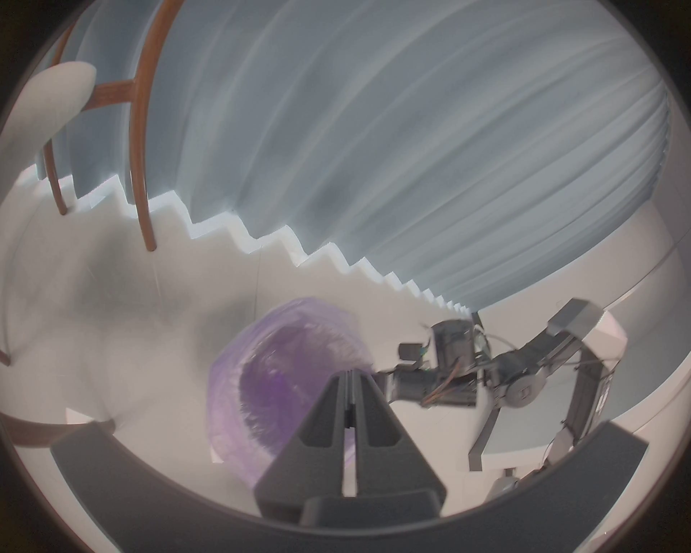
In the real scene, pixel (213, 191) and pixel (272, 233) are separated by 26 centimetres, point to point.
In the real scene, pixel (293, 189) and pixel (427, 273) are separated by 81 centimetres, point to point.
In the real scene, pixel (298, 157) and pixel (208, 302) are separated by 39 centimetres, point to point.
From the camera, pixel (422, 427) is more distant than pixel (293, 189) by 20 centimetres.
Seen from the camera, pixel (272, 233) lies at a depth of 62 centimetres.
Relative to the camera, pixel (427, 273) is deeper than pixel (213, 191) by 58 centimetres.
The distance from the camera to pixel (208, 302) is 39 centimetres.
From where the picture was taken, pixel (298, 157) is about 34 centimetres away.
